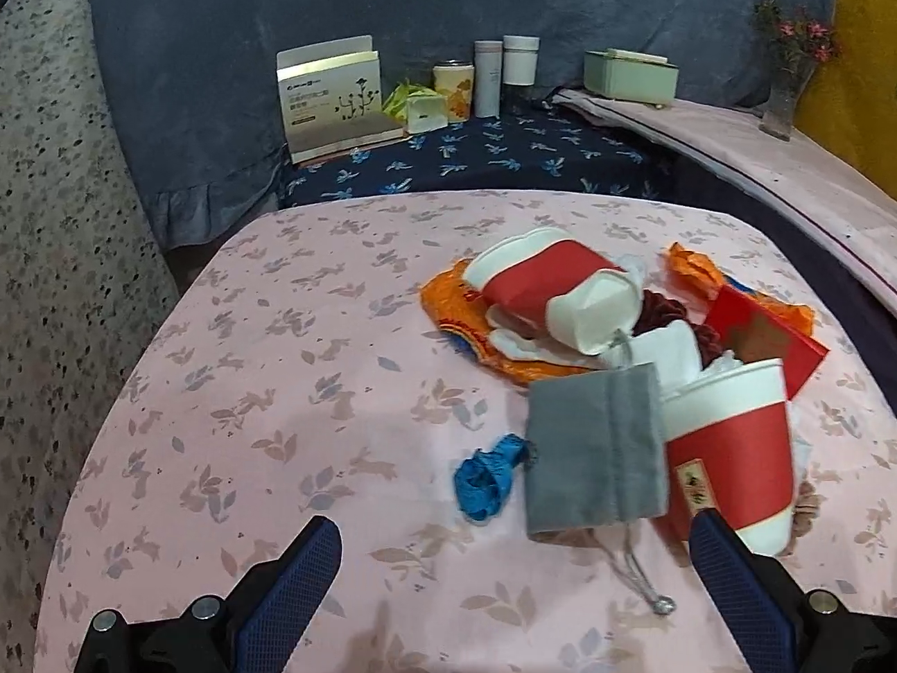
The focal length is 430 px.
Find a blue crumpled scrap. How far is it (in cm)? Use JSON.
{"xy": [487, 475], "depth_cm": 20.5}
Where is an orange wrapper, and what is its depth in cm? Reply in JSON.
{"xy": [456, 308], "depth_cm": 28.2}
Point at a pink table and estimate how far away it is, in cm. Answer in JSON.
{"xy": [303, 425], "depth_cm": 24.2}
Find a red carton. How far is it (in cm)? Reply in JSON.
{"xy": [768, 342], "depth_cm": 25.8}
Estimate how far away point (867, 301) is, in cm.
48.2
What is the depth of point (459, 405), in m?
0.255
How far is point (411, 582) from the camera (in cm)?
18.5
